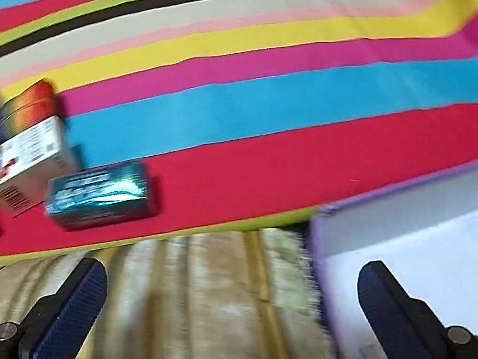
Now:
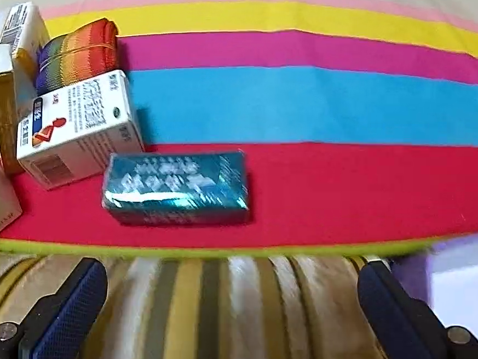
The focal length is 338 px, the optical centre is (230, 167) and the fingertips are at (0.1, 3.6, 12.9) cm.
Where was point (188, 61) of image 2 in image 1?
[110, 101]
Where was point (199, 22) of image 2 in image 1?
[119, 68]
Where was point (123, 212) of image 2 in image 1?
[63, 220]
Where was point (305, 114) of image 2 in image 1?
[203, 123]
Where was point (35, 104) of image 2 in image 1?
out of view
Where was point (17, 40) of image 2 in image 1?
out of view
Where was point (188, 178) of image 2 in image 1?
[101, 186]
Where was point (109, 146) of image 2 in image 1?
[50, 173]
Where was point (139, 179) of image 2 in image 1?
[68, 192]
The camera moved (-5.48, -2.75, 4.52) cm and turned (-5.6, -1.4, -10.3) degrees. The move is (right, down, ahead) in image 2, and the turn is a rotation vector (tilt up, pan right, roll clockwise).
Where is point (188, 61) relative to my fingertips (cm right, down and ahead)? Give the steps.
Match in image 1: (110, 101)
Lens distortion: too large to triangulate
Depth by eye ~ 23.4 cm
Right of the camera ~ -3.1 cm
Down from the camera ~ -7.7 cm
From the fingertips = (right, down, depth) - fingertips = (-3.1, -7.7, 23.4) - (0.1, 3.6, 12.9) = (-3.2, -11.3, 10.5) cm
Is that point where the fingertips would close? no
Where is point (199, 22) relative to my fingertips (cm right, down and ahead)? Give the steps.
Match in image 1: (119, 68)
Lens distortion: too large to triangulate
Depth by eye ~ 25.6 cm
Right of the camera ~ -2.5 cm
Down from the camera ~ -11.7 cm
From the fingertips = (right, down, depth) - fingertips = (-2.5, -11.7, 25.6) - (0.1, 3.6, 12.9) = (-2.6, -15.3, 12.7) cm
Is that point where the fingertips would close? no
